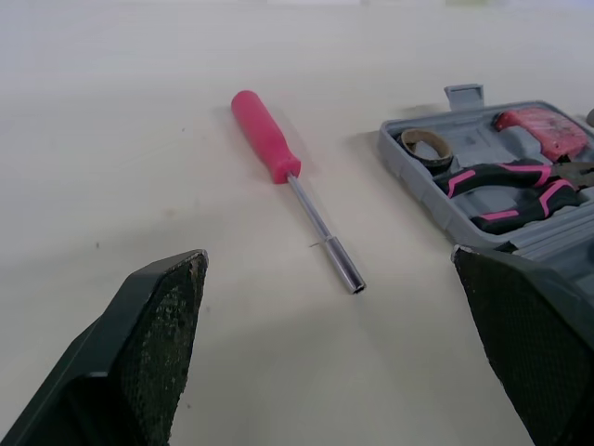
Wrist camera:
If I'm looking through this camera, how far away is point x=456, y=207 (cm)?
20.5 centimetres.

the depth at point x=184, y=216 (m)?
0.181 metres.

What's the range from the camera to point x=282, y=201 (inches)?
7.9 inches.

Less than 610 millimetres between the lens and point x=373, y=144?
Yes.

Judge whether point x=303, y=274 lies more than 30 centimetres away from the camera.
No.

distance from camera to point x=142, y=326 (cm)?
6.2 centimetres.

